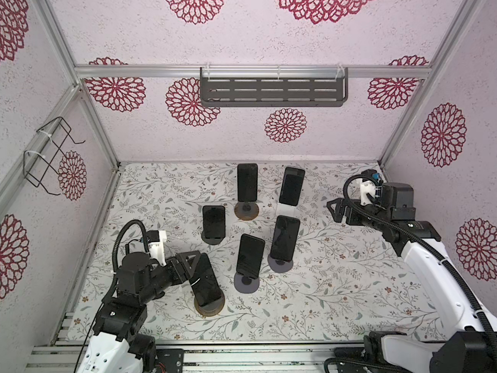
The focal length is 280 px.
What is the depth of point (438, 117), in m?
0.959
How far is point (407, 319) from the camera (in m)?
0.833
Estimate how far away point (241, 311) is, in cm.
84.9
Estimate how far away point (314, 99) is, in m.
0.958
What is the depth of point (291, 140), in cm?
121.5
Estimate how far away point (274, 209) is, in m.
1.082
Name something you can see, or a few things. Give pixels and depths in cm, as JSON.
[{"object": "back left black phone", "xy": [247, 177], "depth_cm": 97.6}, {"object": "grey round right stand", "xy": [278, 265], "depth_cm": 93.7}, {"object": "back wooden base stand", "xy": [245, 211], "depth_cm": 107.4}, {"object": "dark left phone stand", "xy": [209, 237], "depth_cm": 96.1}]
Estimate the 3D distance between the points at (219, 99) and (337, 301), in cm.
79.7
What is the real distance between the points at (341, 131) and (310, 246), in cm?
50.6
